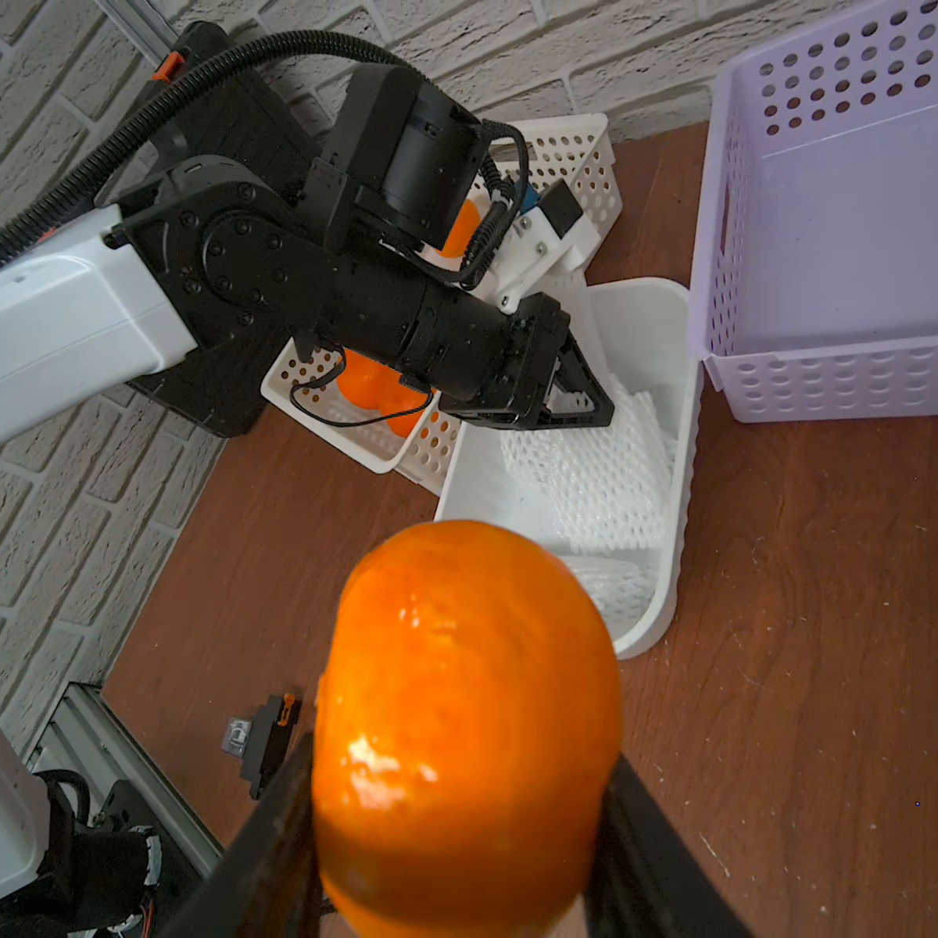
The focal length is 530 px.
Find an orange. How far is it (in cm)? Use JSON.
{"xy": [469, 721], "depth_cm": 6.6}
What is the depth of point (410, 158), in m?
0.226
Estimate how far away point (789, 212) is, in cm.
38.7
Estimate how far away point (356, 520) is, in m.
0.507
